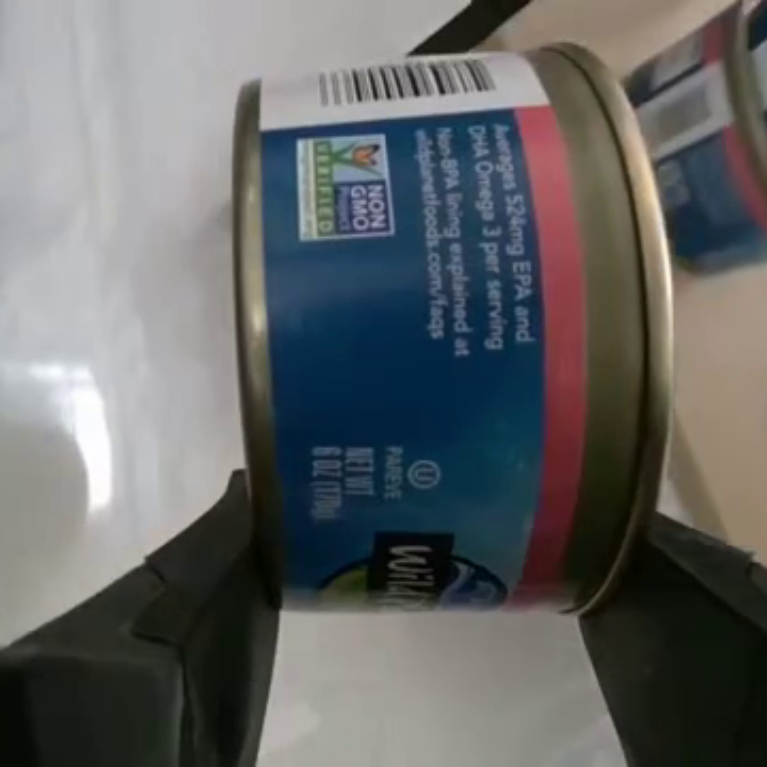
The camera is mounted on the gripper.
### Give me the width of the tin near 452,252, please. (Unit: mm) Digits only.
44

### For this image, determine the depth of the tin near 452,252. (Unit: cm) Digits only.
7.1

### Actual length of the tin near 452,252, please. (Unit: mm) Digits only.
68

